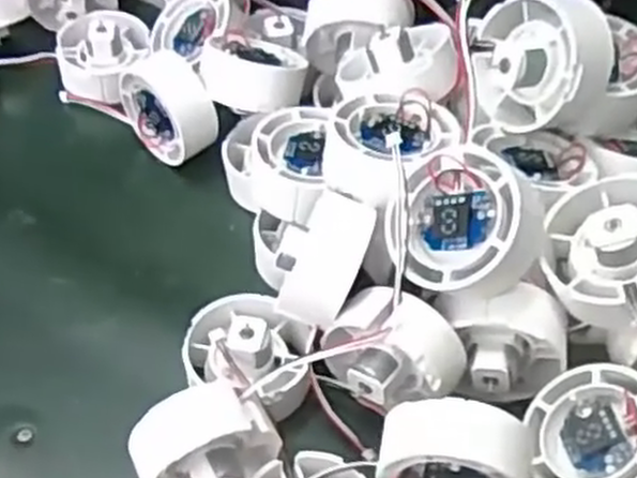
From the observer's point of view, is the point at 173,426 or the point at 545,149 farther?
the point at 545,149

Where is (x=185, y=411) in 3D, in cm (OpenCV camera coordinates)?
(-4.8, 6.3, 30.1)

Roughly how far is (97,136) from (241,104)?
116mm

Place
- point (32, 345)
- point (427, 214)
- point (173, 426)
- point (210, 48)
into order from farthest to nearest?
point (210, 48), point (32, 345), point (427, 214), point (173, 426)

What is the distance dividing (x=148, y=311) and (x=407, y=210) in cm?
13.9

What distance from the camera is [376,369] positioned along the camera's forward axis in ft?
1.10

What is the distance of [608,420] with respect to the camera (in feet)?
1.05

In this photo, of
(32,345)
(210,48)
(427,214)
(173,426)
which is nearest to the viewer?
(173,426)

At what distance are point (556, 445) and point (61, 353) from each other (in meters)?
0.22

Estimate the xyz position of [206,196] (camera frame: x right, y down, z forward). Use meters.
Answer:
(-0.060, -0.022, 0.445)

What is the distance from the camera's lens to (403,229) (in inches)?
13.32

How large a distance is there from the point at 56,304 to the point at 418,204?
0.590 ft

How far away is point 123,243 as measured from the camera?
428 mm

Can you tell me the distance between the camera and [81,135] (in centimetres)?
50.6

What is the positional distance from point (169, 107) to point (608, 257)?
0.718 feet

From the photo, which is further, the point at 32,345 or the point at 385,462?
the point at 32,345

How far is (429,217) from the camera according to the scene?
1.104ft

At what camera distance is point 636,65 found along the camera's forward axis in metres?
0.40

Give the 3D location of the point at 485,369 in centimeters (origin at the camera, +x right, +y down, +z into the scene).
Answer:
(6.5, 5.2, 33.8)

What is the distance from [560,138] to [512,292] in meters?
0.09

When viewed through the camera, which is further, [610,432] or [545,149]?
[545,149]

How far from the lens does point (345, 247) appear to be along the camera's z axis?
1.155 feet

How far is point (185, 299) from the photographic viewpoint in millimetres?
407
